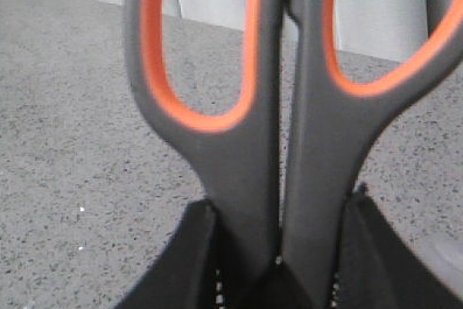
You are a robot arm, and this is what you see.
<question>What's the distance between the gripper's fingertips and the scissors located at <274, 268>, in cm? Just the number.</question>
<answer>1.4</answer>
